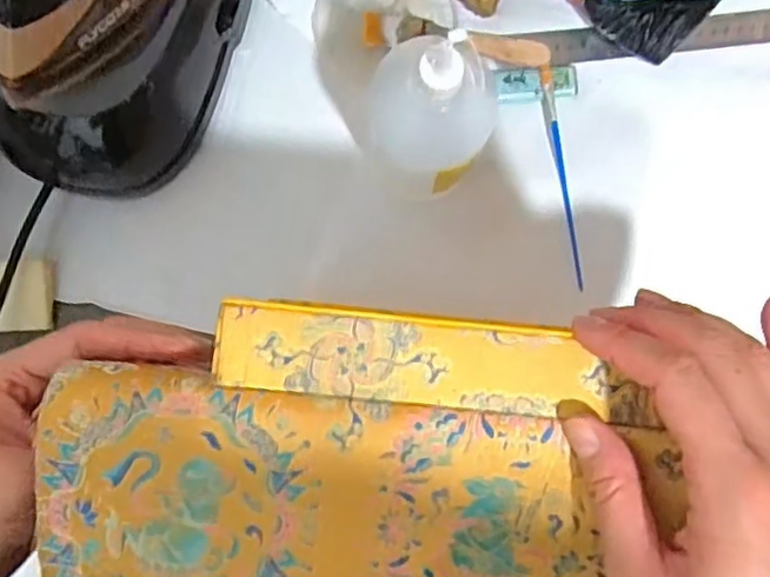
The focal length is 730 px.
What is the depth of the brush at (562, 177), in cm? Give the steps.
Edges: (545, 65), (578, 287)
Physical size parallel to the image plane ≈ 16.4 cm
Size in pixels = √((578 − 545)² + (287 − 65)²) = 224 px
Depth = focal length × physical size ÷ size in pixels = 730 × 16.4 ÷ 224 = 53.4 cm
